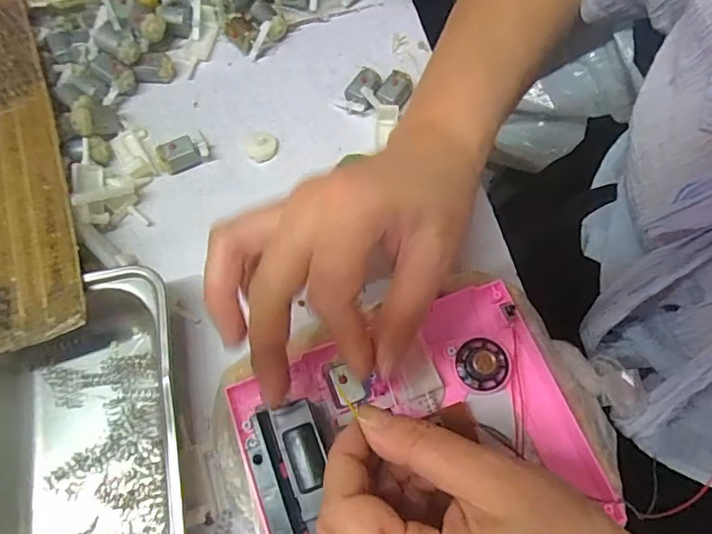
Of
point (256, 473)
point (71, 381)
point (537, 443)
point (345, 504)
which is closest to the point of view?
point (345, 504)

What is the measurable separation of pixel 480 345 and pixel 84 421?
0.759ft

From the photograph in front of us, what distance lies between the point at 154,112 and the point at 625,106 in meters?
0.73

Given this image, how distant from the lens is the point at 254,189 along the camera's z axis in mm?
356

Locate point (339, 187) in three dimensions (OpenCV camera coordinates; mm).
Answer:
(-7, -32, 202)

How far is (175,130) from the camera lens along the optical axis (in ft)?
1.22

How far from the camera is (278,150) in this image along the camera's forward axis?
14.24 inches

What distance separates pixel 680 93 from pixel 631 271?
3.68 inches

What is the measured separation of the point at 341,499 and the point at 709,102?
0.757ft

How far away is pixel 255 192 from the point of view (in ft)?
1.17

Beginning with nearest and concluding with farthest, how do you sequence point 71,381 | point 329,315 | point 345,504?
point 345,504
point 329,315
point 71,381

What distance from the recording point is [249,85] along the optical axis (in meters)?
0.38

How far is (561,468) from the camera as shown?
0.853 feet

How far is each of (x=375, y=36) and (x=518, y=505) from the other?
1.137 ft

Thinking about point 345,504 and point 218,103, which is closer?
point 345,504

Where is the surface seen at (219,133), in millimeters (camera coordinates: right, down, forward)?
(-99, -97, 366)

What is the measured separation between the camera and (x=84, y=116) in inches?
13.46

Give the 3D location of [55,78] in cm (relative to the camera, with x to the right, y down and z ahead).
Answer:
(-22.0, -13.8, 36.9)

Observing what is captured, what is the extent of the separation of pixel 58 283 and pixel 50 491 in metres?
0.11

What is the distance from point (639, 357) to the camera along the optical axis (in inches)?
13.26

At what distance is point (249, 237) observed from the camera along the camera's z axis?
0.23 metres

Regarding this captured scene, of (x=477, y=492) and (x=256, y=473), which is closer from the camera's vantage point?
(x=477, y=492)

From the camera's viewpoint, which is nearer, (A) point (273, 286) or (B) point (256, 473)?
(A) point (273, 286)
